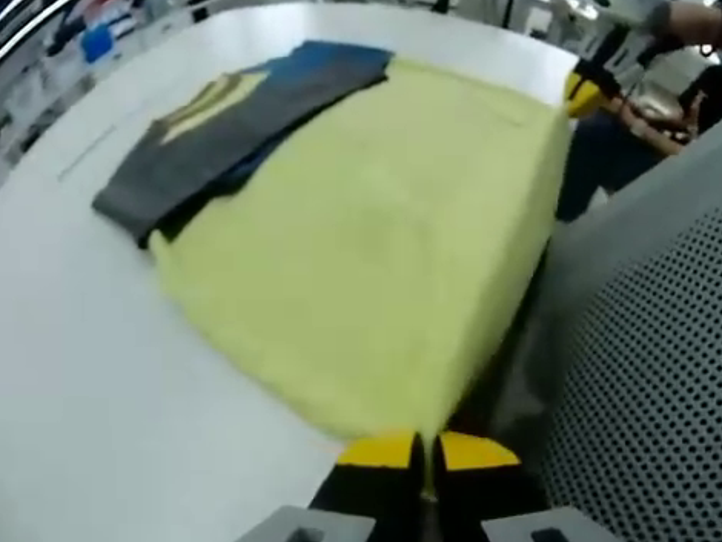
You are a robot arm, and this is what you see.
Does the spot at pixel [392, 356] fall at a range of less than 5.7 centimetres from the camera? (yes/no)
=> No
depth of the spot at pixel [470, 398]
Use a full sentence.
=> The spot at pixel [470, 398] appears at a camera distance of 13.5 centimetres.
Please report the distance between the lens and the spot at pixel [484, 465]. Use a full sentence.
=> The spot at pixel [484, 465] has a depth from the camera of 7.7 centimetres.
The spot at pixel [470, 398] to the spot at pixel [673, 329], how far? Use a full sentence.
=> The spot at pixel [470, 398] and the spot at pixel [673, 329] sit about 9.4 centimetres from each other.
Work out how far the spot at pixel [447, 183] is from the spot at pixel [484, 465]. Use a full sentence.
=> The spot at pixel [484, 465] lies at a distance from the spot at pixel [447, 183] of about 17.7 centimetres.
